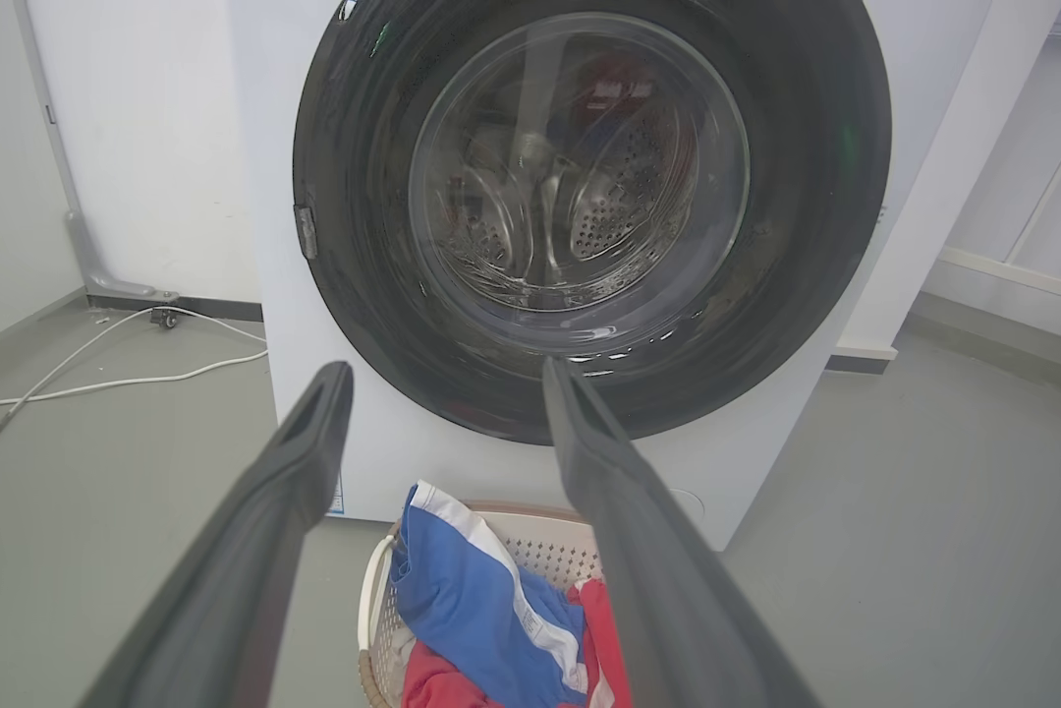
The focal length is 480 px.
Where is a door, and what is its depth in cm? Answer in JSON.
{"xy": [356, 296], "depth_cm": 46.1}
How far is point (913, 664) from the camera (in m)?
0.570
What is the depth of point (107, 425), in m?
0.846
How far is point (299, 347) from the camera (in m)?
0.532
